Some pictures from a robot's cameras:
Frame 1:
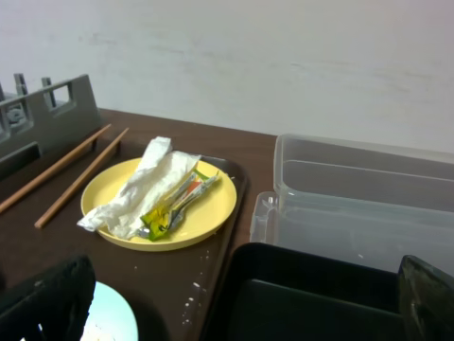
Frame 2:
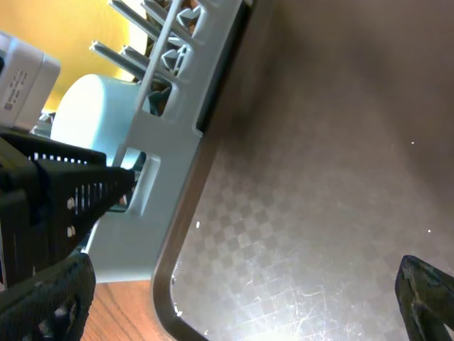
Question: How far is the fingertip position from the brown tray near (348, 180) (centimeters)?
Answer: 18.9

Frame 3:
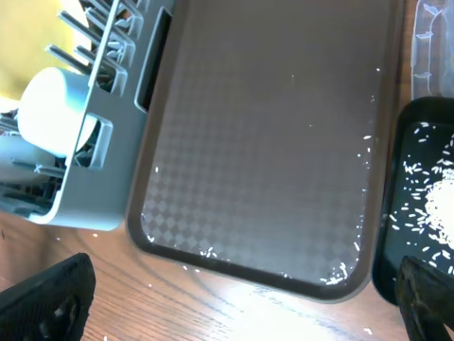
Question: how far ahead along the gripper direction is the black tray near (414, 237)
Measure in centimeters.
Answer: 16.6

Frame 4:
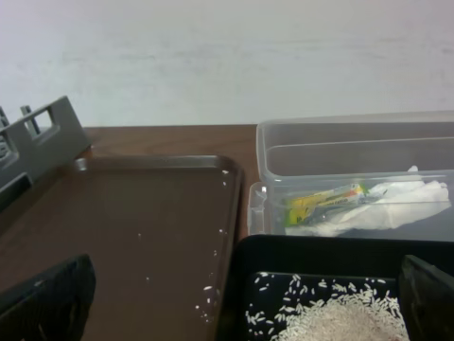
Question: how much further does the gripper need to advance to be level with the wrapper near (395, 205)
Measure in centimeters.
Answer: 20.9

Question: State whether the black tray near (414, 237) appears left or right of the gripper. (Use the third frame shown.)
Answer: right

